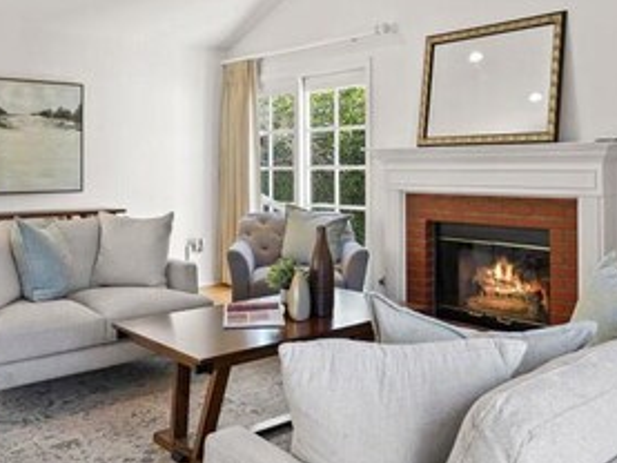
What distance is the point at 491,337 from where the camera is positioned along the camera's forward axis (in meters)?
1.54

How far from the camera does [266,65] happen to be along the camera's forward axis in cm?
631

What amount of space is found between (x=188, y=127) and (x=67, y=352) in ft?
11.1

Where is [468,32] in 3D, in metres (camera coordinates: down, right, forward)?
(-1.32, 1.06, 4.55)

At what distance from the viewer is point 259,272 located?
16.6ft

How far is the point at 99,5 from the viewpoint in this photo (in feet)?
17.7

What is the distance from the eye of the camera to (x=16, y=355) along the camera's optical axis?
3.40 m

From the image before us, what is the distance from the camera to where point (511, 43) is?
4.35 metres

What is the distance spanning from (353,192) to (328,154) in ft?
1.44

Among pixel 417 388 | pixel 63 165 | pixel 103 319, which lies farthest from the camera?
pixel 63 165

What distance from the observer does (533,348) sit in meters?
1.59

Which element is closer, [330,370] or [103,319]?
[330,370]

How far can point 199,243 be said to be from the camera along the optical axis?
6.60 m

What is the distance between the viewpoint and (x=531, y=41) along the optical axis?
13.9 ft

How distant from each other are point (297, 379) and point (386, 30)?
4.12 m

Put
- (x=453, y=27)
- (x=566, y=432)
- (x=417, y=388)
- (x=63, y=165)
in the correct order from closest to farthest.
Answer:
(x=566, y=432)
(x=417, y=388)
(x=453, y=27)
(x=63, y=165)

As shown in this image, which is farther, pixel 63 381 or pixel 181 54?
pixel 181 54

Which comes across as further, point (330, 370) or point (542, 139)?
point (542, 139)

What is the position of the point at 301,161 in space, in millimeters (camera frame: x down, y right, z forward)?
(-629, -54, 6187)

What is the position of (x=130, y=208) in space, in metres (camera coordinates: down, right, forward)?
(-0.22, -1.56, 6.27)

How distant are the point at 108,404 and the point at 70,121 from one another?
2.99 metres

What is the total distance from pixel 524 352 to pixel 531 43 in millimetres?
3208

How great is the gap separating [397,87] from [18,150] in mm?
2971
